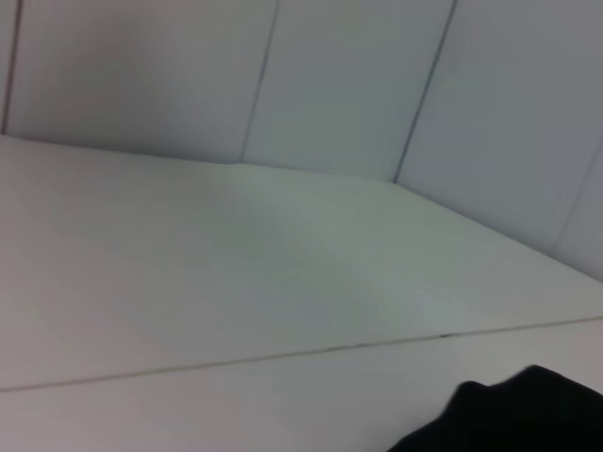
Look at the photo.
distance from camera to the spot at (271,375) = 41.3 cm
camera range to the spot at (399,336) = 53.0 cm
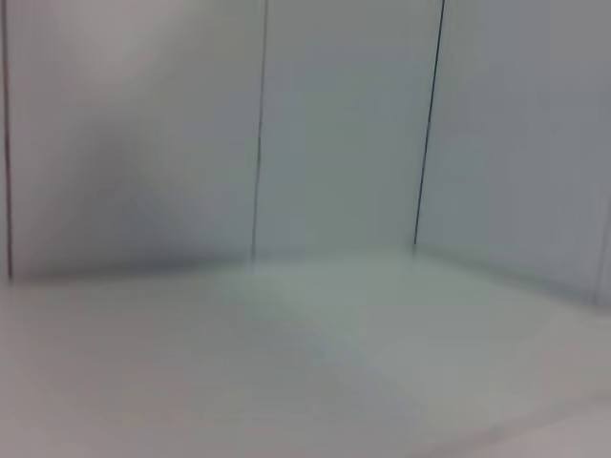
distance from camera to the spot at (499,418) = 50.7 cm
camera range to the spot at (316,121) = 107.5 cm
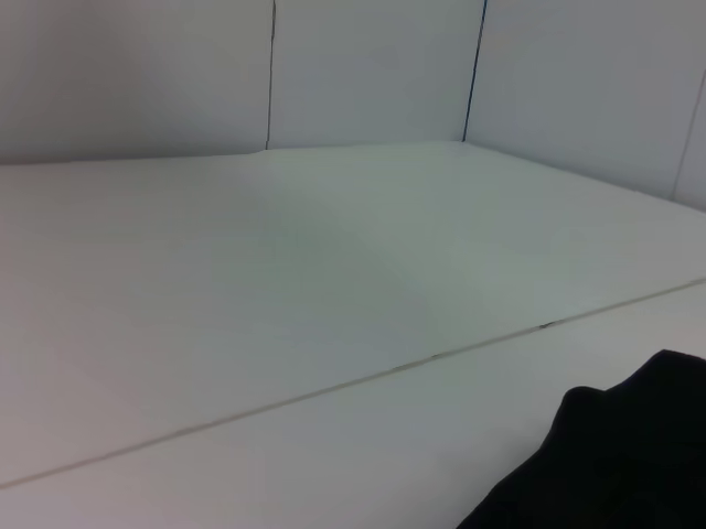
distance from camera to the spot at (546,172) = 104.3 cm
camera range to the spot at (345,29) = 102.1 cm
